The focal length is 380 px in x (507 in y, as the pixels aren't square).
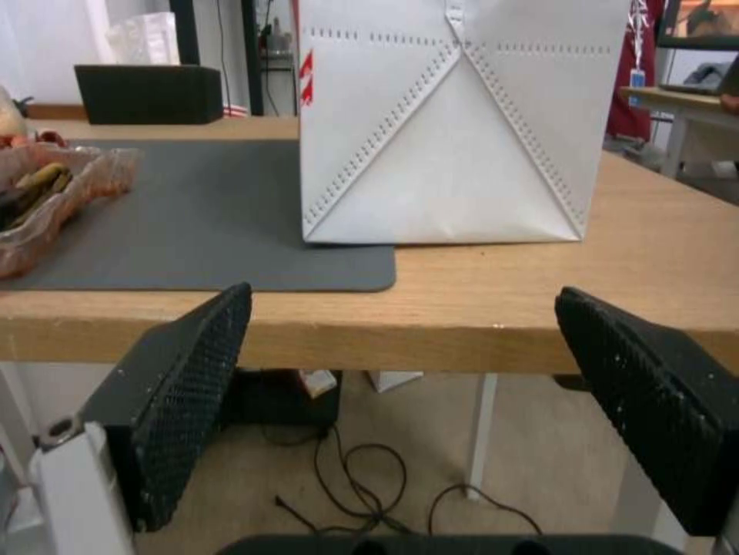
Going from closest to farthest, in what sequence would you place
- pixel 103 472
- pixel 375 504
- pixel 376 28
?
pixel 103 472 → pixel 376 28 → pixel 375 504

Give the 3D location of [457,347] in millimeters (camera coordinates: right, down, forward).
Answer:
(37, 23, 165)

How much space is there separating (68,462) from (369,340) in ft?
0.39

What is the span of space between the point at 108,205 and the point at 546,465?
1.19 m

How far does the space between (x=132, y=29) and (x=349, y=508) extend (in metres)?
0.95

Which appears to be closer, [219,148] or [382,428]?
[219,148]

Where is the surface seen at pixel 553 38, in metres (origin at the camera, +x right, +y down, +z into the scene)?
(0.110, -0.109, 0.226)

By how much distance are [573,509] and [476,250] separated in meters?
1.03

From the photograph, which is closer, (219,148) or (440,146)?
(440,146)

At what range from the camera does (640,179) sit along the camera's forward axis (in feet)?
1.23

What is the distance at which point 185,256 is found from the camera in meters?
0.23

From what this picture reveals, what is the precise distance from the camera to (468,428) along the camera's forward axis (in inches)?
47.93

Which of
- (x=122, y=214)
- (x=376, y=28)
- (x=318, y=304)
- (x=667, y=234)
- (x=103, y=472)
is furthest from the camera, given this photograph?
(x=122, y=214)

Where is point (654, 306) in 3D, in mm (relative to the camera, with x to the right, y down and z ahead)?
(139, 11, 183)

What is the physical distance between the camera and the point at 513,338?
16.2 centimetres

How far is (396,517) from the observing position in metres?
0.98

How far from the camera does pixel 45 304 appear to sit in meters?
0.18

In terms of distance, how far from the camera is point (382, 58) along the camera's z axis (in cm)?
21.5

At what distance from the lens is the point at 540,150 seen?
241 millimetres

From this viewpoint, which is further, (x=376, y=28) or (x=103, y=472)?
(x=376, y=28)

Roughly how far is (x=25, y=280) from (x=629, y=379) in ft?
0.92

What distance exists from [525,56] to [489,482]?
1024 millimetres

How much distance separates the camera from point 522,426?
1.23 m
